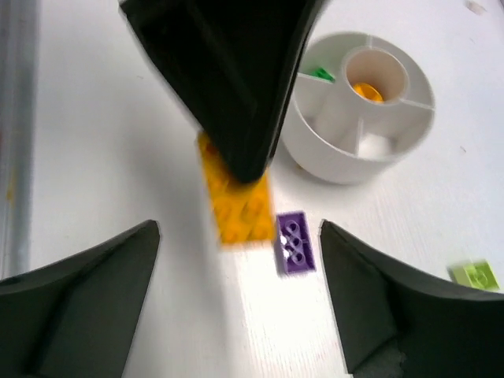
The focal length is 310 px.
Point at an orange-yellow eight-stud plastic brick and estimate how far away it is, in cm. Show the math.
Pixel: (242, 206)
Endpoints: (209, 192), (267, 180)
Span in pixels = √((267 − 209)² + (192 − 180)²) = 59 px
Actual span ≈ 3.0 cm
Distance from the camera = focal length × actual span ÷ span in pixels = 310 × 3.0 ÷ 59 = 15.8 cm
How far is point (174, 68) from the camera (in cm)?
12.0
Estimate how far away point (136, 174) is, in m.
0.351
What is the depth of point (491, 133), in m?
0.420
